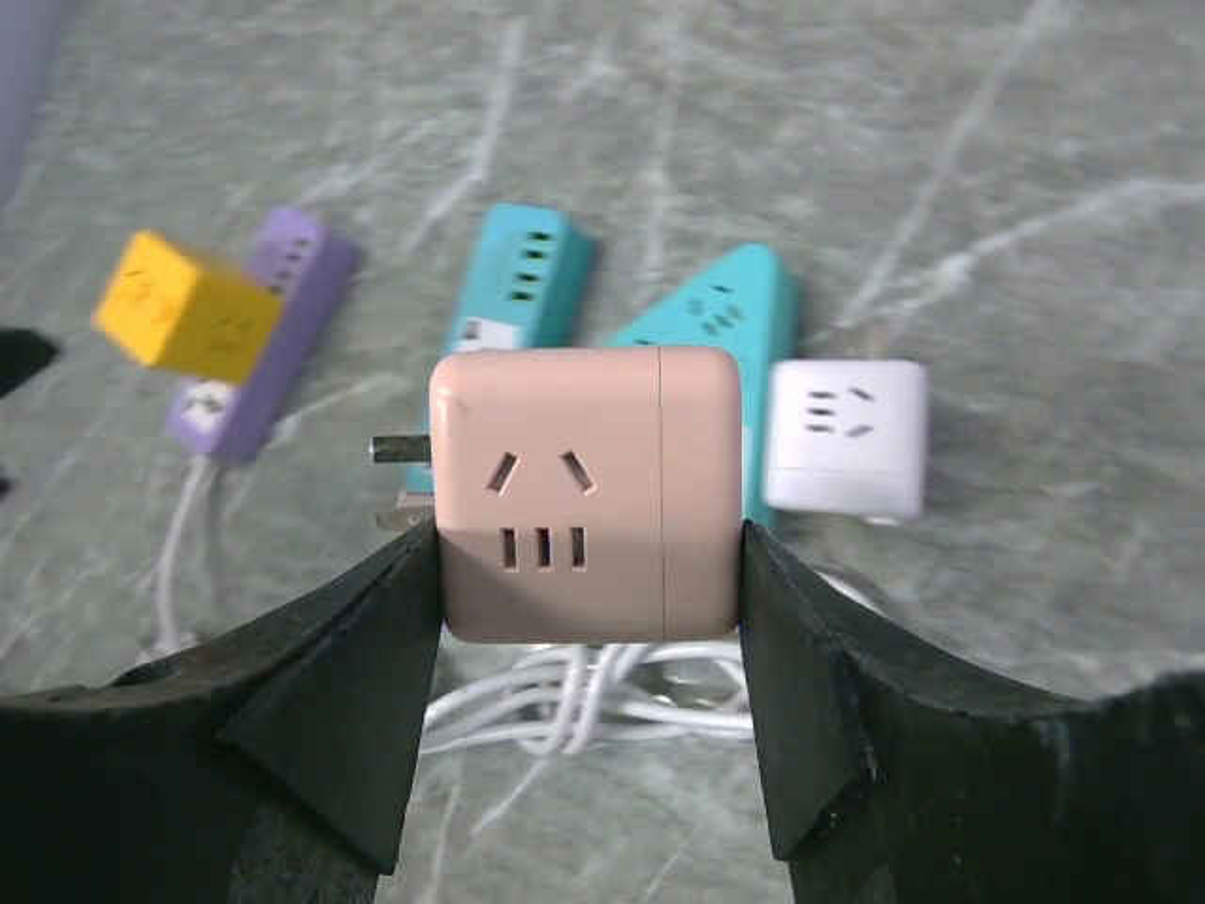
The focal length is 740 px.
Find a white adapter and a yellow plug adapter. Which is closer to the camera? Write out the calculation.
White adapter: at (848, 443), depth: about 27.2 cm
Yellow plug adapter: at (177, 309), depth: about 38.1 cm
Depths: 27.2 < 38.1
Closer: white adapter
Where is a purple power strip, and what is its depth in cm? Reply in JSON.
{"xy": [304, 262], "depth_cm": 43.2}
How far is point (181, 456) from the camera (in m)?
0.496
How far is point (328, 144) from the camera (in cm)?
47.8
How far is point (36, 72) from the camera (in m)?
0.644
